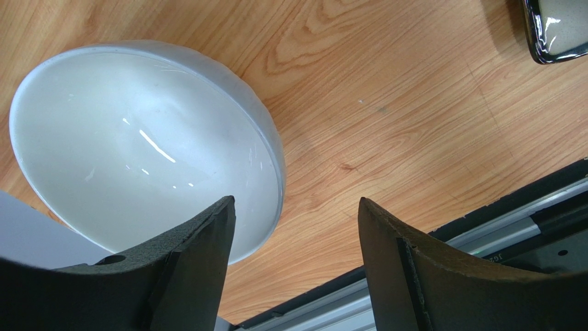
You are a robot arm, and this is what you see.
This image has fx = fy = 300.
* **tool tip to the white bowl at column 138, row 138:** 10.3 cm
